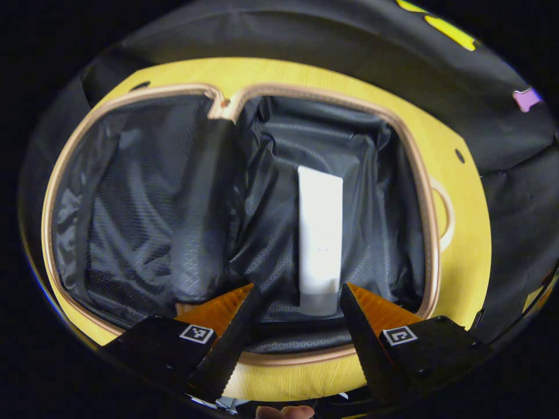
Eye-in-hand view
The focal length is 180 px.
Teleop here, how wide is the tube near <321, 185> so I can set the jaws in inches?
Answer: approximately 1.6 in
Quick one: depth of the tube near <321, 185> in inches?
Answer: approximately 7.7 in
